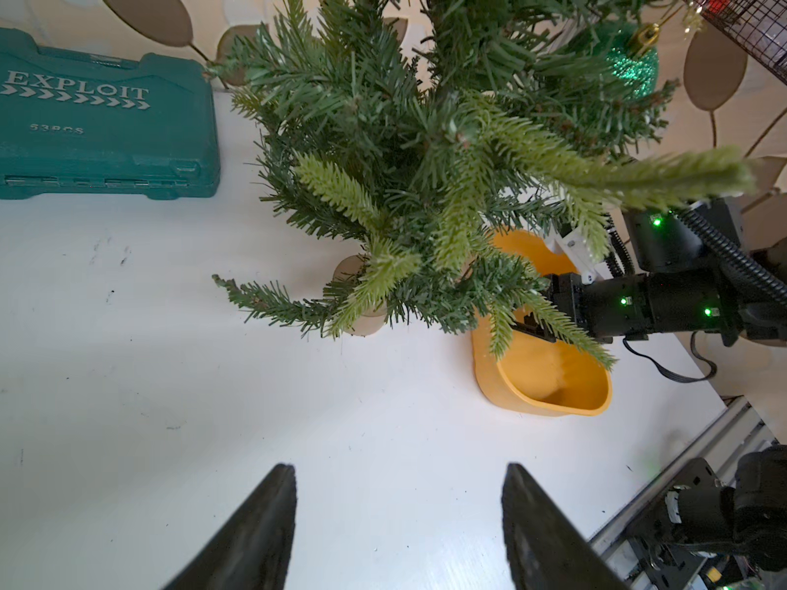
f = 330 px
To line up with the glittery green bauble at 613,35, the gripper should sidestep right.
In image terms, the vertical direction the glittery green bauble at 613,35 must move to reach the yellow tray at 547,379 is down.
The gripper backs away from the yellow tray at 547,379 by moving to the left.
Pushing the yellow tray at 547,379 to the glittery green bauble at 613,35 moves it, in depth from the camera, closer
